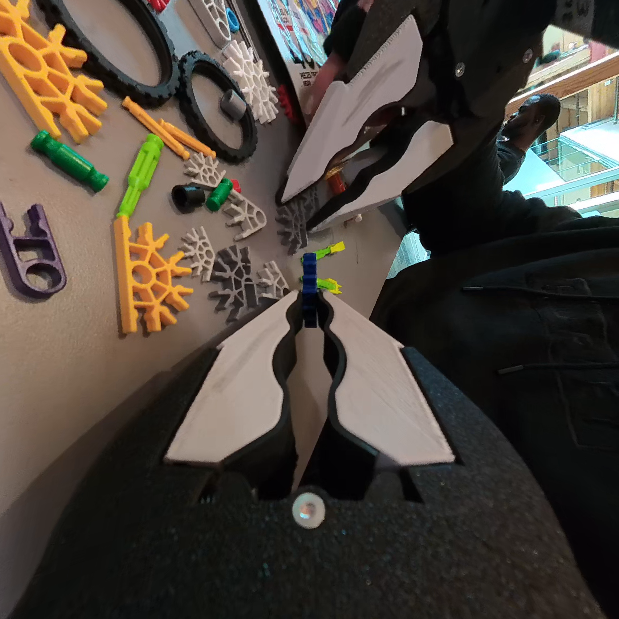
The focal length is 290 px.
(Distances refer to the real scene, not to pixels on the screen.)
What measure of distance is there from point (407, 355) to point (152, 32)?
0.156 metres

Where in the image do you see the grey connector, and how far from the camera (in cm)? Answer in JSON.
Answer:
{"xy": [292, 231], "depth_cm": 18.3}

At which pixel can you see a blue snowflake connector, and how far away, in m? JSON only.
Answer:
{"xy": [308, 272], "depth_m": 0.140}

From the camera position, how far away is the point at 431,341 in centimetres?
27.1

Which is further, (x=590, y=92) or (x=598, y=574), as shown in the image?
(x=590, y=92)

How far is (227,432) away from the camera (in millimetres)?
68

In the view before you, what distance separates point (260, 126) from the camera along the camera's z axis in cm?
17.6

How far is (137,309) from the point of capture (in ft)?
0.328

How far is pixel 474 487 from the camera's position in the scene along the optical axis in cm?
5.6

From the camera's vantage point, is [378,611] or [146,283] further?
[146,283]

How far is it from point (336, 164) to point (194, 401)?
0.688 ft

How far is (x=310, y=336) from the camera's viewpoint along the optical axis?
0.185m

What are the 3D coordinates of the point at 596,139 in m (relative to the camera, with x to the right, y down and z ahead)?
(4.318, -2.528, 4.440)

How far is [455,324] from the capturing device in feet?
0.898

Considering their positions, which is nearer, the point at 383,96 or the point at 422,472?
the point at 422,472

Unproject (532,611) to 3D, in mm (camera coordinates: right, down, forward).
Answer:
(31, 42, 38)

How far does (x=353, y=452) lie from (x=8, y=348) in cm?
8.8

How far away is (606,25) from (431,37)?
0.070m

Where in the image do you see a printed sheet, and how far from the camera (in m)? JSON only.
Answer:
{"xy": [297, 12], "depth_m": 0.215}

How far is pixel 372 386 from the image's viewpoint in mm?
80
